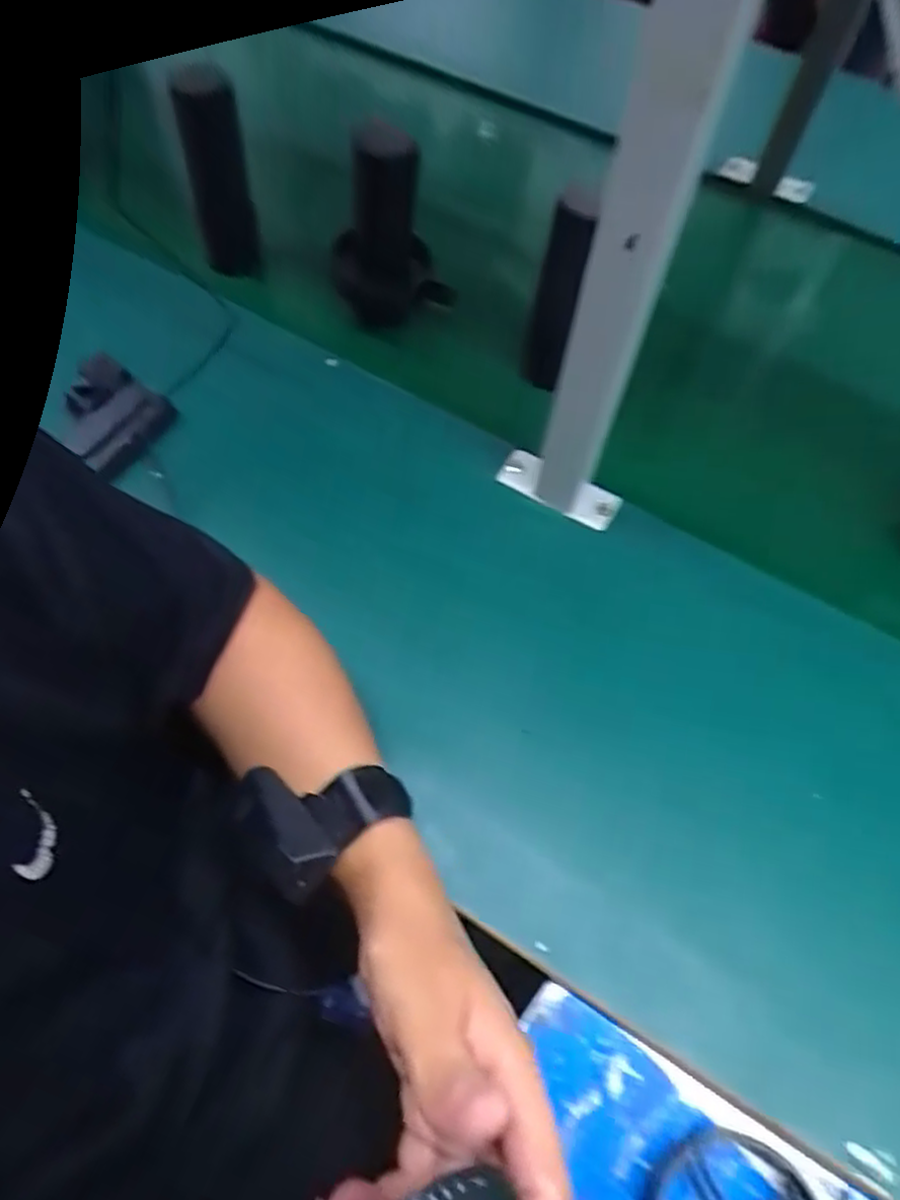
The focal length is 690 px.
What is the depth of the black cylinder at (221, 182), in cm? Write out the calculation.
Edges: (193, 63), (242, 278)
Actual size ≈ 21.4 cm
Size in pixels = √((242 - 193)² + (278 - 63)²) = 221 px
Distance from the camera = focal length × actual size / size in pixels = 690 × 21.4 / 221 = 66.8 cm
